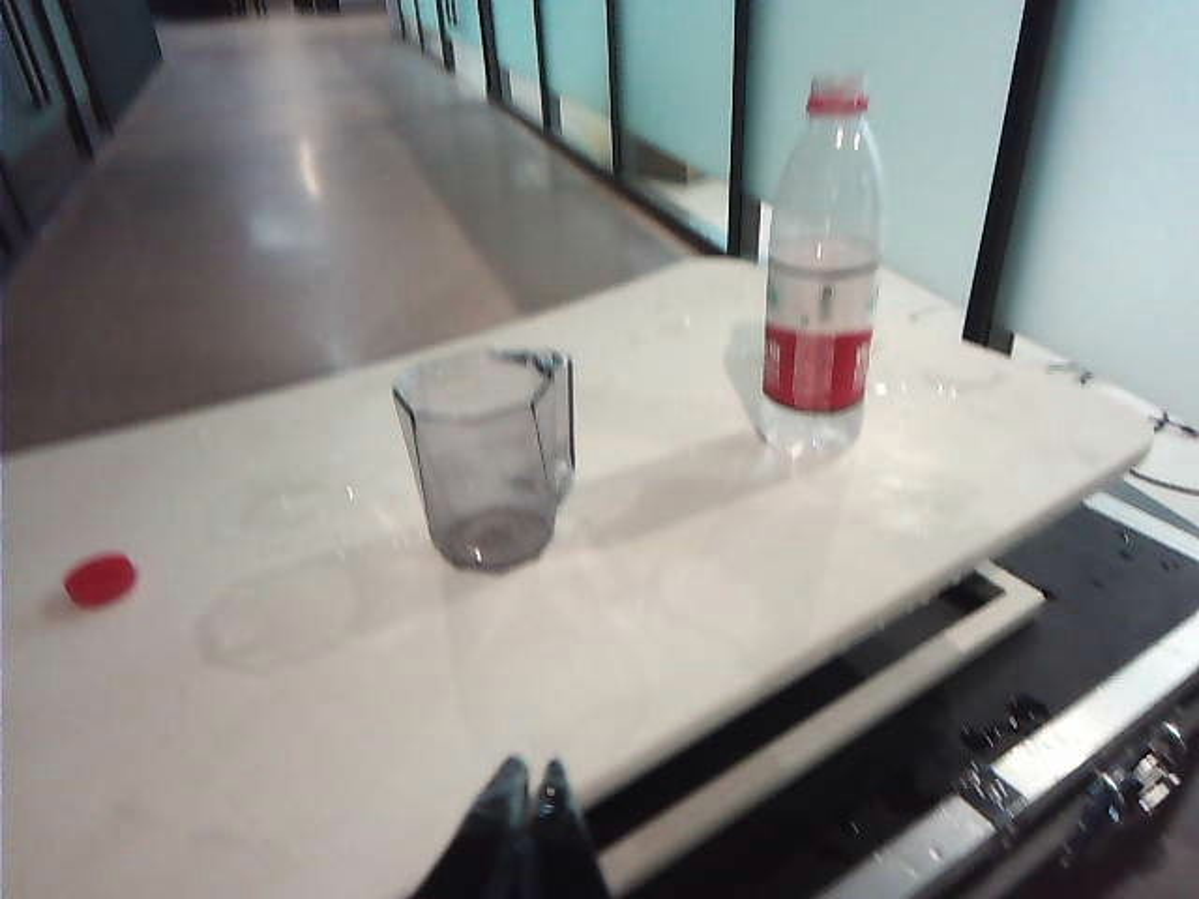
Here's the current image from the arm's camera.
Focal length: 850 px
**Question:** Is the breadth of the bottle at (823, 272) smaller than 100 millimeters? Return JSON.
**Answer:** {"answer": true}

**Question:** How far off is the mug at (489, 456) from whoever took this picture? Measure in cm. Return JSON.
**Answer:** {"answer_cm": 41.5}

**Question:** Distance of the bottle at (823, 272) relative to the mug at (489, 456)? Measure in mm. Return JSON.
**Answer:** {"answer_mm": 216}

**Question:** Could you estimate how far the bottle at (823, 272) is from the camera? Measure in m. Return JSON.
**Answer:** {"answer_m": 0.479}

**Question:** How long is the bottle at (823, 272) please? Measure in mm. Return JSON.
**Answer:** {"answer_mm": 226}

